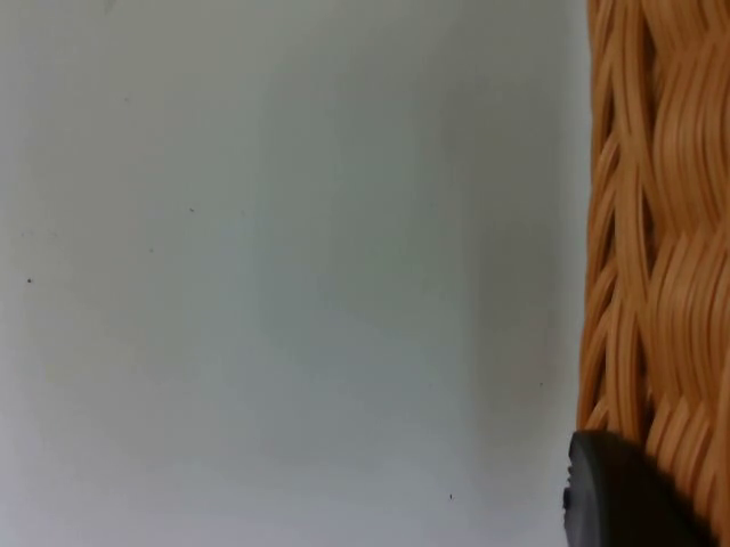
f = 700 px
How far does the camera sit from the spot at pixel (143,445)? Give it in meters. 0.248 m
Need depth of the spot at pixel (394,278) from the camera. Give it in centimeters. 28.4 cm
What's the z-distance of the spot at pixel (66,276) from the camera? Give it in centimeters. 23.6 cm
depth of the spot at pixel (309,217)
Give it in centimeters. 26.8 cm
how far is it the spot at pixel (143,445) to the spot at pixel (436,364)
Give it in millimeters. 119 mm
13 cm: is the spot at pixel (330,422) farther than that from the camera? Yes
